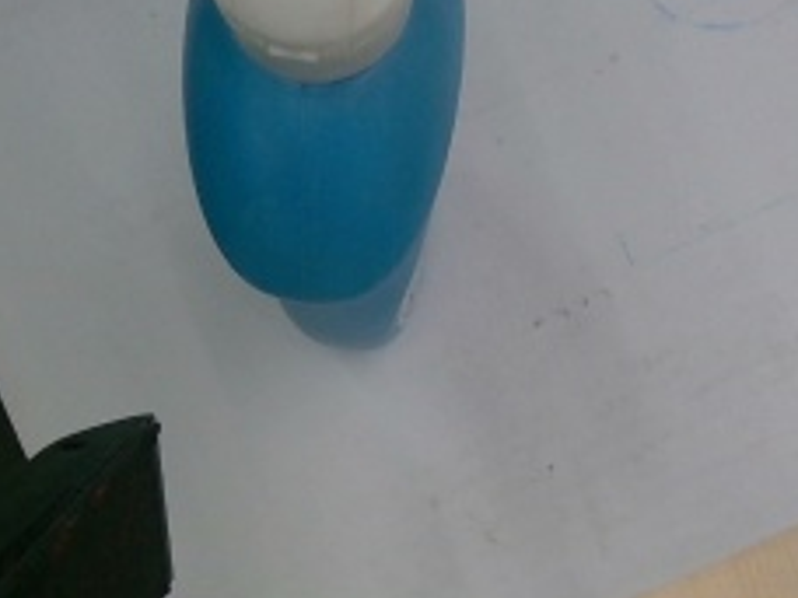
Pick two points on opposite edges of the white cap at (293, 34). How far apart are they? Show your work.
Actual span ≈ 2.6 cm
Endpoints: (236, 34), (397, 34)
Apparent span = 397 - 236 = 161 px
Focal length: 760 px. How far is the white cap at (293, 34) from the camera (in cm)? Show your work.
Depth = focal length · actual span / apparent span = 760 · 2.6 / 161 = 12.3 cm
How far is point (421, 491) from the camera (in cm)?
30.4
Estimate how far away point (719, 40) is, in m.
0.308
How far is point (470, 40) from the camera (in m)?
0.305
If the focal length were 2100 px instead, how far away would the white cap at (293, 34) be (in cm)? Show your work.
Depth = focal length · actual span / apparent span = 2100 · 2.6 / 161 = 33.9 cm
